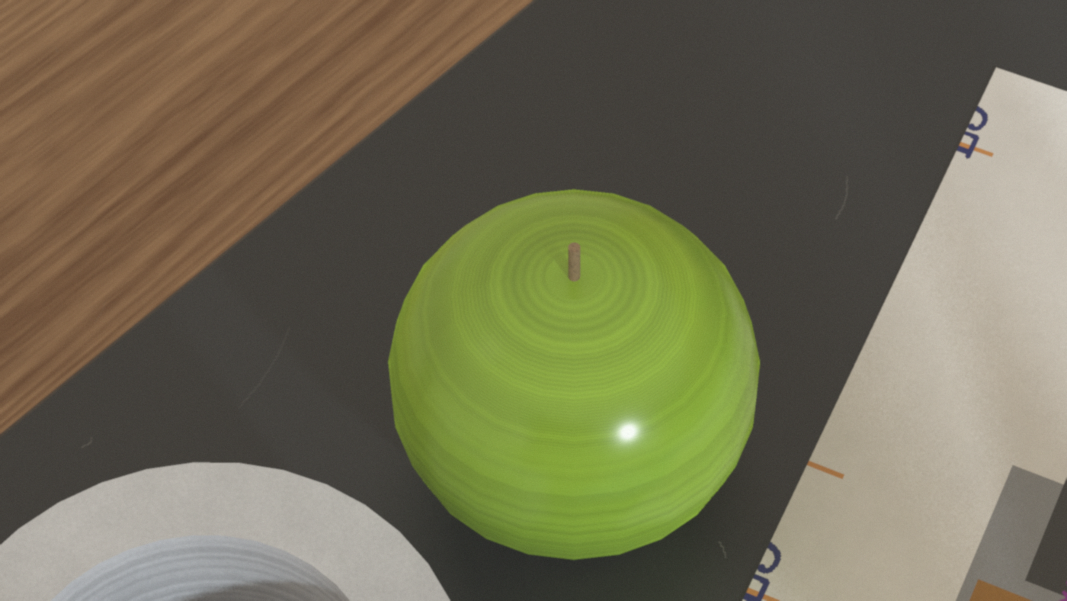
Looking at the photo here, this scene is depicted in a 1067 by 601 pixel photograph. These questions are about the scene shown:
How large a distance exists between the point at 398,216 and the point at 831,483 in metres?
0.128

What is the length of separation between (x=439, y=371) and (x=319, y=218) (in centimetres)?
11.1

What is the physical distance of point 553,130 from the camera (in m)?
0.606

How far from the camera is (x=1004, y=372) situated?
0.563 m

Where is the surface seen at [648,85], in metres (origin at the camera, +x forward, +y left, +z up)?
(0.614, -0.030, 0.055)

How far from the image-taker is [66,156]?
176.4 cm

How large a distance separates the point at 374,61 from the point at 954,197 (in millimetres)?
1252

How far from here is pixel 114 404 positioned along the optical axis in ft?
1.841

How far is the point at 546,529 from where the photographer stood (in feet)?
1.629

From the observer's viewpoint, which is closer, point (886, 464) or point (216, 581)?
point (216, 581)

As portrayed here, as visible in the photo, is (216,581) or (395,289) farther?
(395,289)

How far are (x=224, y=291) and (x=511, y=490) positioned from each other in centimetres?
12.1

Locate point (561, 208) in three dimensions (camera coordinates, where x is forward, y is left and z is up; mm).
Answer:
(505, -6, 20)

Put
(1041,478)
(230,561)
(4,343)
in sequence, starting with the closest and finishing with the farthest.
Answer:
(230,561), (1041,478), (4,343)

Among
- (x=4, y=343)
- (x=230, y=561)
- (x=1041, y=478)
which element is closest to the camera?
(x=230, y=561)

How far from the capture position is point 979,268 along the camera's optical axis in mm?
580

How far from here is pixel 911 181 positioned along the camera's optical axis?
59.6 centimetres

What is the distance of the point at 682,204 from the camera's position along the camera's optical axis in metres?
0.593

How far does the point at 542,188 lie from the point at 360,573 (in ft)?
0.482

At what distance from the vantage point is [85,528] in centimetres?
48.7

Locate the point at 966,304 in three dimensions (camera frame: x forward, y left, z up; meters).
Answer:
(0.574, -0.105, -0.001)

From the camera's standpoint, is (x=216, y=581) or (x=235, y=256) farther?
(x=235, y=256)
